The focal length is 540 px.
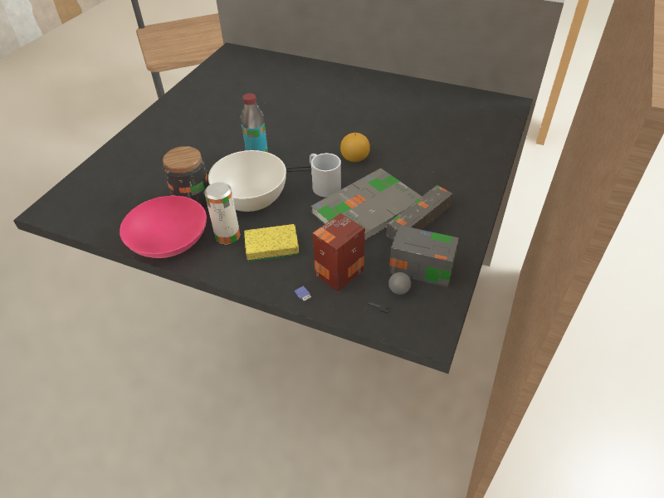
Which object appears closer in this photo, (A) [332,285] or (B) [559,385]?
(A) [332,285]

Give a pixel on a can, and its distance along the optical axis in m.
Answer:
[222,212], 1.091 m

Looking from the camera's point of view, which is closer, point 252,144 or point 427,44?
point 252,144

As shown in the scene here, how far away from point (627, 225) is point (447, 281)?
1493 millimetres

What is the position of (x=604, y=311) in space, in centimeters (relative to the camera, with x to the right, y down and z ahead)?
(94.7, 21.8, 189.0)

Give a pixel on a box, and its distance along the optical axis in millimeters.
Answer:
[422,211], 1166 millimeters

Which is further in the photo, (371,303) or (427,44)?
(427,44)

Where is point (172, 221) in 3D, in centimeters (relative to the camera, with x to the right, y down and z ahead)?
(-35.4, -6.2, 120.5)

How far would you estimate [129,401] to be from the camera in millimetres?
1686

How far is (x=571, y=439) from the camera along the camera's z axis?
1.574 metres

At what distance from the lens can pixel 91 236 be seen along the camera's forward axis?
118.7cm

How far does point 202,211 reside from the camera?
3.825 ft

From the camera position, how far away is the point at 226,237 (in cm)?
114.1

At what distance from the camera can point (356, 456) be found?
1550mm

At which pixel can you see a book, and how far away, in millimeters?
[368,202], 1216 millimeters

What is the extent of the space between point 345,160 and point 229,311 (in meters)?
0.818

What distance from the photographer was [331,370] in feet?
5.734

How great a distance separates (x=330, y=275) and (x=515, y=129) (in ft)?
2.383

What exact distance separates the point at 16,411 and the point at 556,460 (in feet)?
5.285

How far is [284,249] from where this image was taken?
111.3 centimetres
